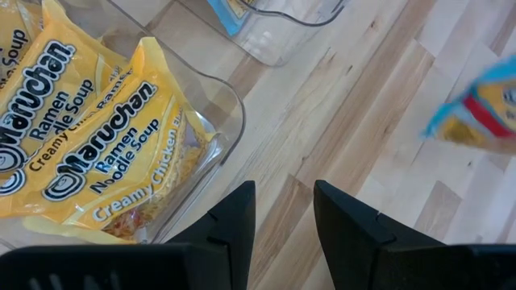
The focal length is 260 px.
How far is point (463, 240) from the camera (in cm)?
33.8
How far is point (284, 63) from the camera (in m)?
0.314
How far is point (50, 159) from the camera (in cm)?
14.6
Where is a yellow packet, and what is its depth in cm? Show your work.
Position in the image: (105, 168)
Edges: (51, 231), (182, 91)
Size in the image = √((182 − 51)² + (231 − 91)²) = 192 px
True size ≈ 13.0 cm
Distance = focal length × true size ÷ size in the image = 260 × 13.0 ÷ 192 = 17.6 cm
